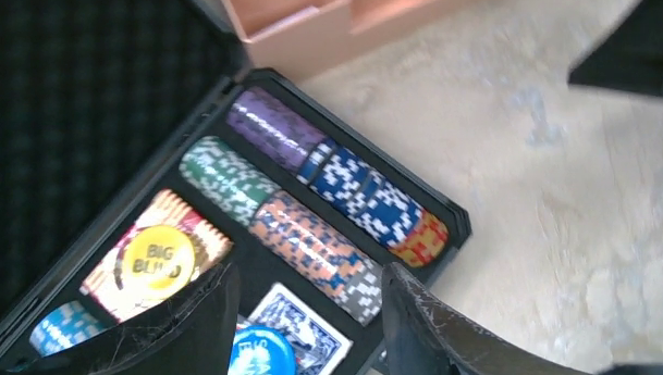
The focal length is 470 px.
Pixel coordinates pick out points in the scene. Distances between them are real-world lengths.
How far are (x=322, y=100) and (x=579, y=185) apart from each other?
0.746 feet

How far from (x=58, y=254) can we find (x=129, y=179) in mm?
75

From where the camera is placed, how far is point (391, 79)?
416mm

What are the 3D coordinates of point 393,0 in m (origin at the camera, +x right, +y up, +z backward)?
(0.054, 0.162, -0.407)

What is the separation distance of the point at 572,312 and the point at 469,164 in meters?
0.14

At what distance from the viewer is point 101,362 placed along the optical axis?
0.232ft

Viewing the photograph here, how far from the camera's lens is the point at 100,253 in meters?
0.33

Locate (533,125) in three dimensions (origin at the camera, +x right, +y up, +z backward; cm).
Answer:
(17.3, 5.3, -39.8)

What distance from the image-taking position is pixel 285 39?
0.35 metres

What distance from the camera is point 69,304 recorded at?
32.4 centimetres

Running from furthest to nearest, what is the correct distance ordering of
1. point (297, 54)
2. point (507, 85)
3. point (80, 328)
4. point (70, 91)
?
point (507, 85)
point (297, 54)
point (70, 91)
point (80, 328)

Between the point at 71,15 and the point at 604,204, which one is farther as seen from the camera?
the point at 604,204

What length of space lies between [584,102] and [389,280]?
34.9cm

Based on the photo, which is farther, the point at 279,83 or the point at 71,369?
the point at 279,83

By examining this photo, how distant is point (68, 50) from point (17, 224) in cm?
12.9

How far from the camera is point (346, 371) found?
306 millimetres

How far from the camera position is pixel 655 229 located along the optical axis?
370mm

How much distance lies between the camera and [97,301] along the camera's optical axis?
1.062 feet

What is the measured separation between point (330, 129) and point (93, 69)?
0.581ft

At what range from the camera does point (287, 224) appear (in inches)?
12.47

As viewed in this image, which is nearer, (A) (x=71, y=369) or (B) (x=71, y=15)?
(A) (x=71, y=369)

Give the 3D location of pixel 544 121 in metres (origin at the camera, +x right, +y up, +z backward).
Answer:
(0.182, 0.057, -0.398)

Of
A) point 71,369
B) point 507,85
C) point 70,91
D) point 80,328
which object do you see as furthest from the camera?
point 507,85
